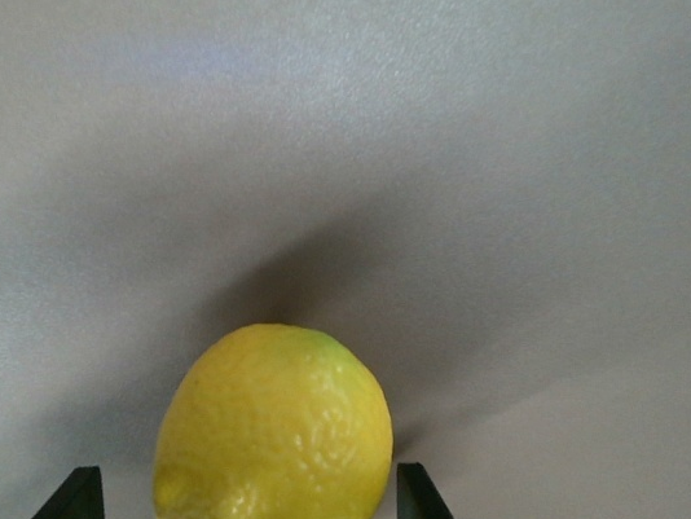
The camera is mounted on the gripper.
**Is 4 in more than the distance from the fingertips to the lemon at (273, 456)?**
Yes.

